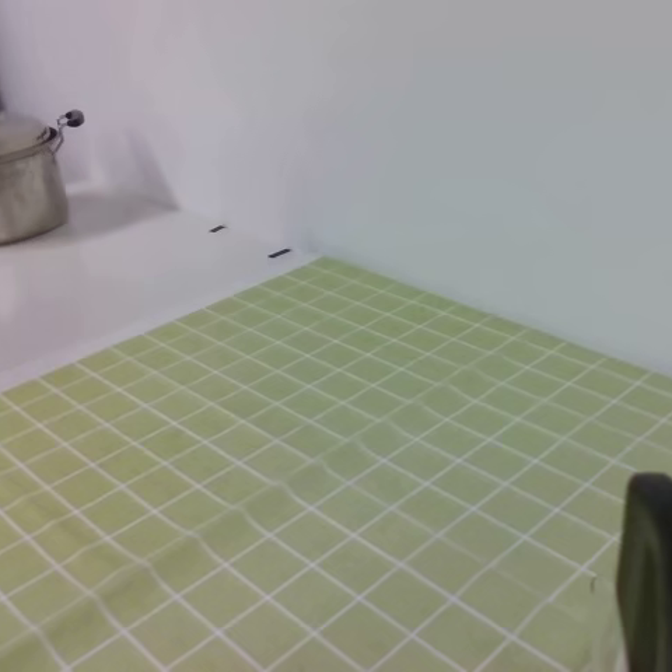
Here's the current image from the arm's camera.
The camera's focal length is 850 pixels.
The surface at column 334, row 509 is 0 centimetres above the table.
